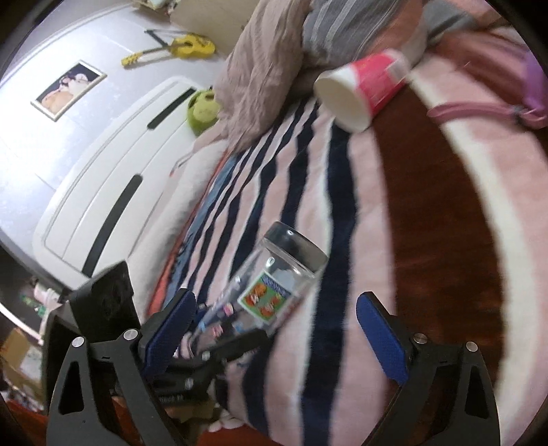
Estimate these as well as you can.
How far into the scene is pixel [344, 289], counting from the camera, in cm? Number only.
14.9

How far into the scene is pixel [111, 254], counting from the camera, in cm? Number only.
69.3

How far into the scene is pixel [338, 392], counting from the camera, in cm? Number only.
10.8

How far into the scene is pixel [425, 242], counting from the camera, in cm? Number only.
11.1

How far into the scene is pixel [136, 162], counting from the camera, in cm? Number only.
84.2

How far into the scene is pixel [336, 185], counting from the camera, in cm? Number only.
20.9

